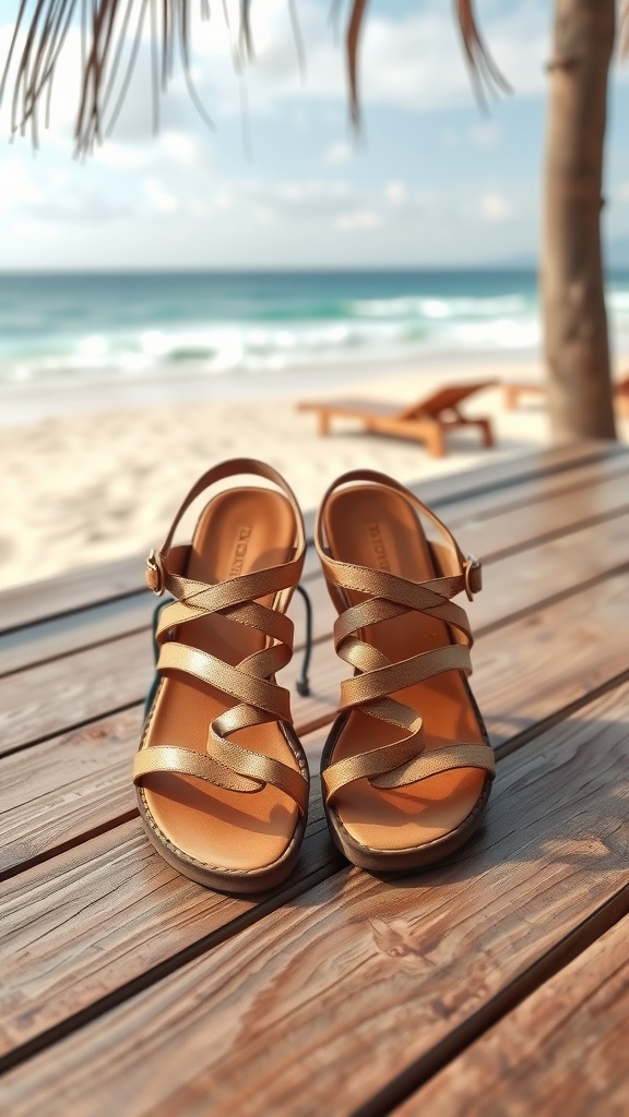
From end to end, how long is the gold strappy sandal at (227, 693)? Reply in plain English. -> The length of the gold strappy sandal at (227, 693) is about 0.229 m.
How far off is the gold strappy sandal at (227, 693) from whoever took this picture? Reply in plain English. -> The estimated depth of the gold strappy sandal at (227, 693) from the camera is 0.663 m.
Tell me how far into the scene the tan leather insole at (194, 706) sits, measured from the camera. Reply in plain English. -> The scene depth at the tan leather insole at (194, 706) is 0.704 m.
